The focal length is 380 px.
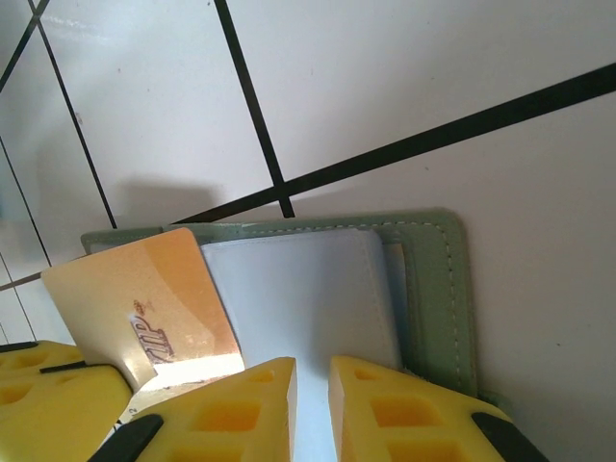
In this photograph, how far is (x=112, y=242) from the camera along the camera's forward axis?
0.165m

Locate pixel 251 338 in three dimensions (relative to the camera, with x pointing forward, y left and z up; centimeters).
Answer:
(11.0, 1.6, -3.0)

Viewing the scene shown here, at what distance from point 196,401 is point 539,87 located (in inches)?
3.13

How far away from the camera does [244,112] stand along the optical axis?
10.0cm

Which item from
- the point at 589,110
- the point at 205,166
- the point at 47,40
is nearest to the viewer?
the point at 589,110

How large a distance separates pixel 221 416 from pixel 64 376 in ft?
0.260

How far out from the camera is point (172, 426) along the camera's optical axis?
2.38 inches

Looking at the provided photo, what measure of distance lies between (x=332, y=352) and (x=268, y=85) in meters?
0.068

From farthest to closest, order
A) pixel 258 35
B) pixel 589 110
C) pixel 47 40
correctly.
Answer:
pixel 47 40 > pixel 258 35 > pixel 589 110

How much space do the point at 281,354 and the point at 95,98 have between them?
0.119m

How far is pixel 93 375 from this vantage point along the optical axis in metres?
0.121

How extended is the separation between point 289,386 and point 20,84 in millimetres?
200

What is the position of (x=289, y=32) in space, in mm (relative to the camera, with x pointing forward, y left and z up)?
(86, 4, 46)

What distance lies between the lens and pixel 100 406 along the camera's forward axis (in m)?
0.121

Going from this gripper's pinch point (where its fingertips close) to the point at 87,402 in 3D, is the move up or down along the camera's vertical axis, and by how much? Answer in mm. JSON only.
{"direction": "down", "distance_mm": 18}

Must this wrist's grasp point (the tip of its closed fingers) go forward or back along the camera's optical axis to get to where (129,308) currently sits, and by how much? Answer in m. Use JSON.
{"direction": "forward", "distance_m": 0.024}

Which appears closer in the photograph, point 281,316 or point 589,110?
point 589,110

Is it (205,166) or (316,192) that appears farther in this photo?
(205,166)

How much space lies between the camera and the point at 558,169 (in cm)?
6.2

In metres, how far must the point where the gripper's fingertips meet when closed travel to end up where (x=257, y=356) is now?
0.025

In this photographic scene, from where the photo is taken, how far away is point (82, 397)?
117mm

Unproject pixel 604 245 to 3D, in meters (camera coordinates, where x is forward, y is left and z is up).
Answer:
(0.061, -0.048, -0.002)

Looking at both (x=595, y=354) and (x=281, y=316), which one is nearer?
(x=595, y=354)

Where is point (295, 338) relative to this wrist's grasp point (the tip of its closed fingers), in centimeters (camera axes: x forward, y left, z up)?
(0.7, 0.5, 0.7)

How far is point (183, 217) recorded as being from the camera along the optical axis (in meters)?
0.130

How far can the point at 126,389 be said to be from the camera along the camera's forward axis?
130 mm

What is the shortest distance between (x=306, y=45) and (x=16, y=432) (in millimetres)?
124
